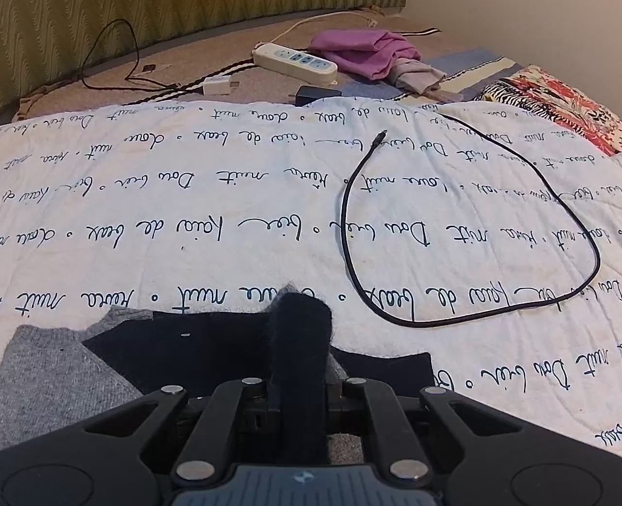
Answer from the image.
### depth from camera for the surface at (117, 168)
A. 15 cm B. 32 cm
B.

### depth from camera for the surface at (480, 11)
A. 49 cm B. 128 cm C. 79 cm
B.

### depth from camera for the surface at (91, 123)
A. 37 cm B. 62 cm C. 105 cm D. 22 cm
A.

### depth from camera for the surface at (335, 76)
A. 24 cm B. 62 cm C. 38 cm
B.

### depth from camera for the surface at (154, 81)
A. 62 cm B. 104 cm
A.

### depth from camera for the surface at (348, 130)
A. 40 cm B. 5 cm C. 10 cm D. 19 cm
A.

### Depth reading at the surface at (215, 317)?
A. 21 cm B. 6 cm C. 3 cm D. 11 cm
A.

